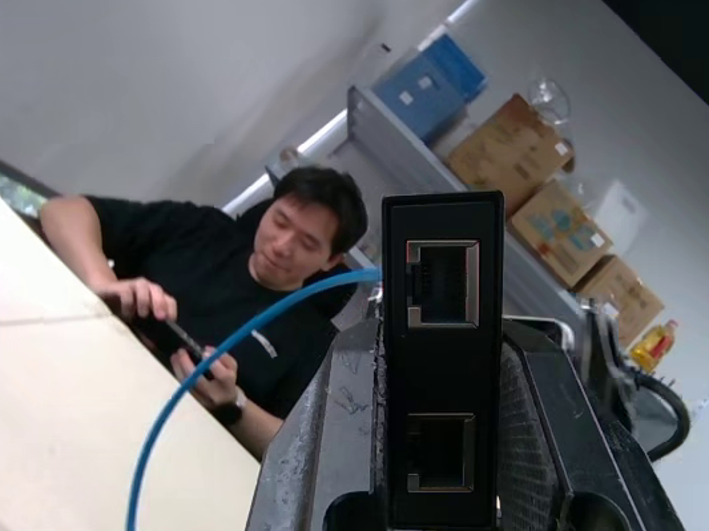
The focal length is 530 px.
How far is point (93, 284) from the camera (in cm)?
75.0
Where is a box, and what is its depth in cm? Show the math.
Position in the image: (440, 358)
Edges: (442, 194), (442, 529)
Size in the image = 529 - 194 = 335 px
Real size: about 5.7 cm
Distance from the camera = focal length * real size / size in the image = 530 * 5.7 / 335 = 9.0 cm
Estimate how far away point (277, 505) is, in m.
0.06
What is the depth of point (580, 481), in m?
0.06
